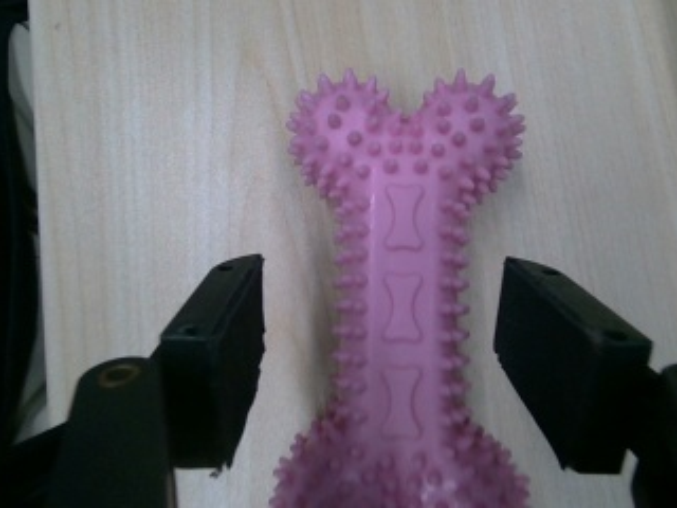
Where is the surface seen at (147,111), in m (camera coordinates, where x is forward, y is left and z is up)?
(0.143, 0.060, 0.045)

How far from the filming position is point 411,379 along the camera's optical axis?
0.102 meters

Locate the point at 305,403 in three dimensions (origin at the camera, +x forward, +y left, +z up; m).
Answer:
(0.130, 0.009, -0.042)

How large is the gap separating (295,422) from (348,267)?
0.050 m

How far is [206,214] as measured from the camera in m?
0.138

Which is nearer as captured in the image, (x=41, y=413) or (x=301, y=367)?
(x=301, y=367)

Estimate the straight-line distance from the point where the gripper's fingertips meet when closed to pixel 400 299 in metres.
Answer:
0.010

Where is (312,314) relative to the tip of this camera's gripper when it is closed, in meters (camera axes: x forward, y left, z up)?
(0.021, 0.016, -0.011)

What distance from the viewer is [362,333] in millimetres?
105

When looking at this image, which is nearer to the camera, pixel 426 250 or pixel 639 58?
pixel 426 250

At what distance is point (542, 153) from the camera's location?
0.136 metres

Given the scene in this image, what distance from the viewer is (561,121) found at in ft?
0.451

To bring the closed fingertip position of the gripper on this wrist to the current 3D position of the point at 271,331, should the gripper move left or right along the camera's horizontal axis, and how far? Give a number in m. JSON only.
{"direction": "left", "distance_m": 0.027}

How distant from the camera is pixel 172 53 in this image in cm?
14.5

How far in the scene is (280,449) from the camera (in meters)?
0.129

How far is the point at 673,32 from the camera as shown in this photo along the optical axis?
0.457 ft

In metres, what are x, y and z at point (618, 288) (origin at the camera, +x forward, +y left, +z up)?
(0.131, -0.080, -0.010)

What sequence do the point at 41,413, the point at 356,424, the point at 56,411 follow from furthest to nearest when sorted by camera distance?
the point at 41,413 > the point at 56,411 > the point at 356,424

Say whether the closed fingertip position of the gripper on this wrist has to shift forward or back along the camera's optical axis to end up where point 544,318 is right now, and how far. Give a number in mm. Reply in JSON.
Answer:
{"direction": "back", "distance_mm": 33}

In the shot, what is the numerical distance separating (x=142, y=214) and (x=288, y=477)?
91 millimetres

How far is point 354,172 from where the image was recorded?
0.371 feet

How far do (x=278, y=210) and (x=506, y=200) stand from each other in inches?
2.65

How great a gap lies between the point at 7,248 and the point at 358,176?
0.616 ft

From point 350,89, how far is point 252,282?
0.057 metres

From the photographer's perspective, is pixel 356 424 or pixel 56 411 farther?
pixel 56 411

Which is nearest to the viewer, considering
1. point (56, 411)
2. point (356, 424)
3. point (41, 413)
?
point (356, 424)
